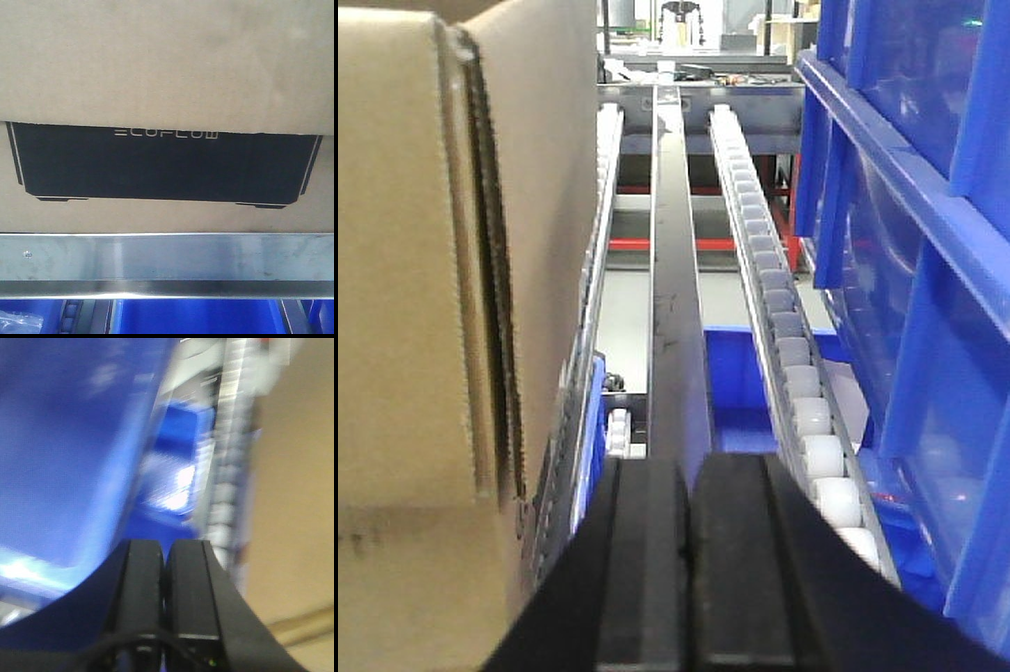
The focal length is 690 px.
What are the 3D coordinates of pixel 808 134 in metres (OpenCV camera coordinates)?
(0.119, -0.178, 0.609)

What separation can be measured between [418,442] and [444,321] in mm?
34

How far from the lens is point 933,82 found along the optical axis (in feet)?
1.114

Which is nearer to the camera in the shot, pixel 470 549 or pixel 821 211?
pixel 470 549

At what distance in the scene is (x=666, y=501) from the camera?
0.317ft

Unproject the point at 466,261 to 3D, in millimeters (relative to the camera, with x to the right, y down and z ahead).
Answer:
(-46, -17, 154)

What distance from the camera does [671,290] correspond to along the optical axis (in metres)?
0.500

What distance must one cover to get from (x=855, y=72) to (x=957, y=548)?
0.982 feet

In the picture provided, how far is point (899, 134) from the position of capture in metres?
0.370

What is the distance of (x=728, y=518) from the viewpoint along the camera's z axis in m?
0.092

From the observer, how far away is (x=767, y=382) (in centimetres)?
46.7

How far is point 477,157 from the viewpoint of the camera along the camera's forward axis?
0.156 meters

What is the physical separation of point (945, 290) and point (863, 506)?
0.386ft

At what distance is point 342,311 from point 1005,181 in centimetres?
23.3

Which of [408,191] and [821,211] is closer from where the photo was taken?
[408,191]

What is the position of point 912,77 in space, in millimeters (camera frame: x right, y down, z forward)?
(127, -138, 368)

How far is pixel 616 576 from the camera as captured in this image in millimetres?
82

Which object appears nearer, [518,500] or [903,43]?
[518,500]

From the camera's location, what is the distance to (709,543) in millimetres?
87

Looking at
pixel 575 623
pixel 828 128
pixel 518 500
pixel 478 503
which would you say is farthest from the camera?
pixel 828 128

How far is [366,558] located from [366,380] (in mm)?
82

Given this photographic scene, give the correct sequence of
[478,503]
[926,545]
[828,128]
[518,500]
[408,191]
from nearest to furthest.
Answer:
[408,191]
[478,503]
[518,500]
[926,545]
[828,128]

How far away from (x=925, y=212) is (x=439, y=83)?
0.719 ft
